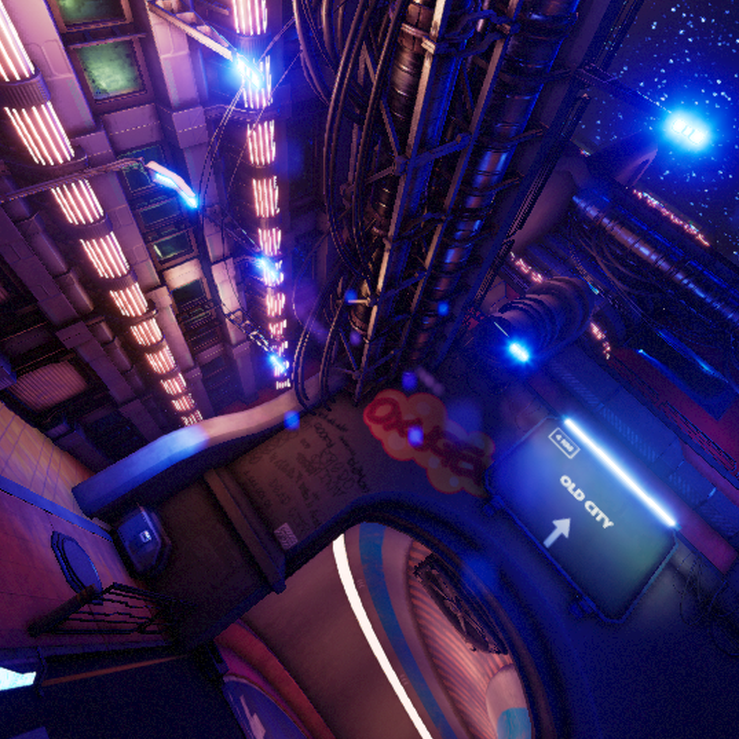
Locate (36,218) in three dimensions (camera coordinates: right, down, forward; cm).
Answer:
(-770, -353, 1026)

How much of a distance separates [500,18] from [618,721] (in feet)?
74.5

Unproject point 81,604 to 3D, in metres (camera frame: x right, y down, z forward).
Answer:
(-5.14, 4.20, 8.14)

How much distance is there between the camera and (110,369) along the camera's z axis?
595 inches

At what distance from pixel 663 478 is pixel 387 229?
21.8 m

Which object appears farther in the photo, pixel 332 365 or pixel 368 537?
pixel 368 537

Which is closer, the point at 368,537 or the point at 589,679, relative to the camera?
the point at 589,679

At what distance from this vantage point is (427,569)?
25.5 meters

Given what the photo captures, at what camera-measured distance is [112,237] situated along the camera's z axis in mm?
10994

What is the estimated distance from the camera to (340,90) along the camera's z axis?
8.15m

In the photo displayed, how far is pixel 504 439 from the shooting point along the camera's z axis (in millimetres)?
21809

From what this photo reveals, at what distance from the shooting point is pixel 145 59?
9445 mm

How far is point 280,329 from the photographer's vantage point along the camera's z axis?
1899 cm

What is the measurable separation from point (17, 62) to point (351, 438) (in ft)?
54.7

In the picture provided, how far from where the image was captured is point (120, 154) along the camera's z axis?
1062 centimetres

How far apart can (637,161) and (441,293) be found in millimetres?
41773

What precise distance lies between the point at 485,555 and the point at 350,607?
1980 cm

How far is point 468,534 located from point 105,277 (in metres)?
18.1

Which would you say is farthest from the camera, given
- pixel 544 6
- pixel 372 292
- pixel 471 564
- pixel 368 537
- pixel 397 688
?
pixel 397 688

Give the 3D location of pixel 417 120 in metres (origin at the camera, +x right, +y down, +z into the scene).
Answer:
(1.05, -5.37, 9.28)

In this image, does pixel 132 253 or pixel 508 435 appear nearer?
pixel 132 253

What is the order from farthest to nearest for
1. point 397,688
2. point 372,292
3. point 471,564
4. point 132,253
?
point 397,688 → point 471,564 → point 372,292 → point 132,253

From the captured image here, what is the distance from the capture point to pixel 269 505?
62.1ft
